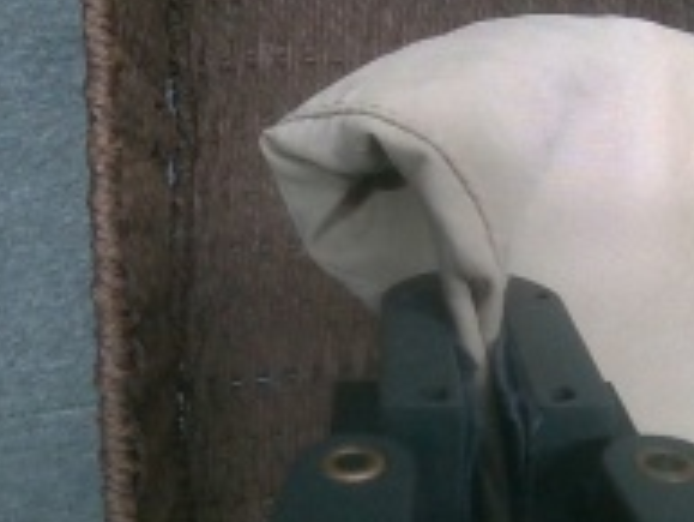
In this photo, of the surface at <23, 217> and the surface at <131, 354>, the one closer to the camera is the surface at <131, 354>.
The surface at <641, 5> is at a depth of 0.32 m.
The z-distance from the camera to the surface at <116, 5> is 0.21 m.
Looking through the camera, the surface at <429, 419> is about 0.08 m away.
